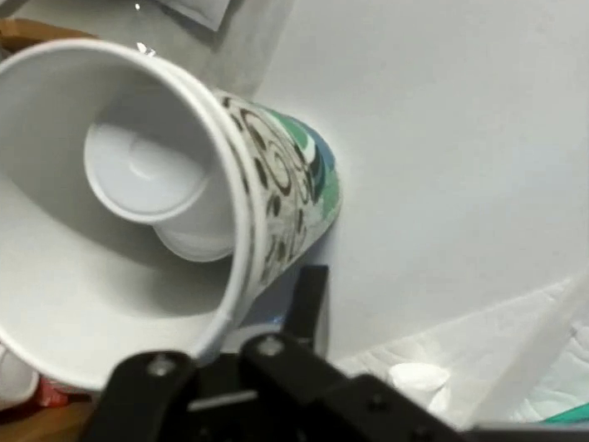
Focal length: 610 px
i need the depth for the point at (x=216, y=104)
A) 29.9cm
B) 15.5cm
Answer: B) 15.5cm
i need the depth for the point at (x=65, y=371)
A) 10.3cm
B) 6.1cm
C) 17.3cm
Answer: C) 17.3cm
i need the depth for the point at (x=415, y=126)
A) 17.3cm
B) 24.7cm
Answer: B) 24.7cm
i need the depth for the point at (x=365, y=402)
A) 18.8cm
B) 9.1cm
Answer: B) 9.1cm
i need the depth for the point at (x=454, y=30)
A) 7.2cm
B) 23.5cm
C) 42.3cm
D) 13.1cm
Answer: B) 23.5cm
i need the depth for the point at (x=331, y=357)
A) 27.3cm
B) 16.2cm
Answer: A) 27.3cm
